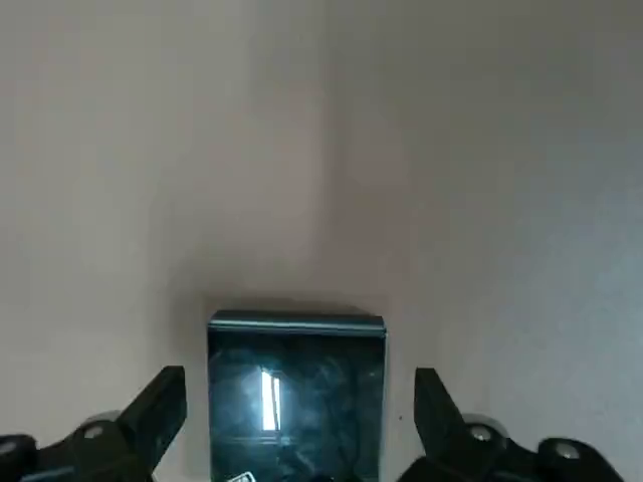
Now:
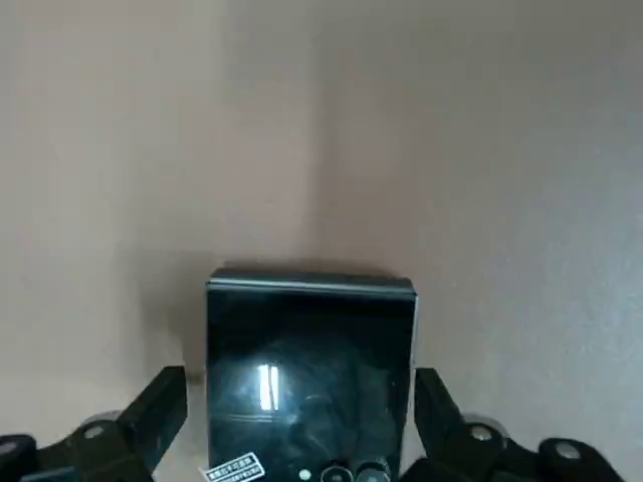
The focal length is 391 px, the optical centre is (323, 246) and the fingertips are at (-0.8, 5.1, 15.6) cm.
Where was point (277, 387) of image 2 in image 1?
[270, 413]
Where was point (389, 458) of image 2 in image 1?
[368, 476]
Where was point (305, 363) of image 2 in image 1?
[293, 392]
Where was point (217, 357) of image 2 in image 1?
[218, 387]
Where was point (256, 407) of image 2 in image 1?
[253, 430]
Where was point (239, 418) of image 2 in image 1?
[238, 440]
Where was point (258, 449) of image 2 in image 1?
[255, 468]
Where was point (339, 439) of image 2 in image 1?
[324, 459]
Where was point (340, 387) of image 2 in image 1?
[323, 413]
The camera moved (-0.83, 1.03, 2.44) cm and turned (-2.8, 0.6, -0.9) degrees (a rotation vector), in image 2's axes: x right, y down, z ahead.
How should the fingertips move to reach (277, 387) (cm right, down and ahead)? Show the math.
In image 1: (270, 413)
Lens distortion: small
Corrected for the turn = (270, 413) rotated by (2.8, -0.6, 0.9) degrees = (264, 390)
Shift in x = 264 − 277 = -13 px
Pixels from centre = 264 − 323 = -59 px
Depth = (focal length × move right − pixels from centre × move ahead) ÷ shift = (391 × (-0.83) − (-59) × 2.44) ÷ (-13) = (-324.53 − (-143.96)) ÷ (-13) = -180.57 ÷ (-13) = 13.9 cm
Right of the camera = (x − centre x) × depth ÷ focal length = (277 − 323) × 13.9 ÷ 391 = -1.6 cm
Down from the camera = (y − centre y) × depth ÷ focal length = (387 − 246) × 13.9 ÷ 391 = 5.0 cm
From the fingertips = (right, down, depth) − fingertips = (-1.6, 5.0, 13.9) − (-0.8, 5.1, 15.6) = (-0.8, -0.1, -1.7) cm
Would closing now pinch that exact spot? yes
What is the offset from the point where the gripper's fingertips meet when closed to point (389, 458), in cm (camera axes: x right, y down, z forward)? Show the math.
In image 1: (368, 476)
Lens distortion: small
Corrected for the turn = (368, 476) rotated by (2.8, -0.6, 0.9) degrees = (359, 451)
Shift in x = 359 − 389 = -30 px
Pixels from centre = 359 − 323 = 36 px
Depth = (focal length × move right − pixels from centre × move ahead) ÷ shift = (391 × (-0.83) − 36 × 2.44) ÷ (-30) = (-324.53 − 87.84) ÷ (-30) = -412.37 ÷ (-30) = 13.7 cm
Right of the camera = (x − centre x) × depth ÷ focal length = (389 − 323) × 13.7 ÷ 391 = 2.3 cm
Down from the camera = (y − centre y) × depth ÷ focal length = (458 − 246) × 13.7 ÷ 391 = 7.4 cm
From the fingertips = (right, down, depth) − fingertips = (2.3, 7.4, 13.7) − (-0.8, 5.1, 15.6) = (3.1, 2.3, -1.9) cm
Would closing now pinch that exact spot? no
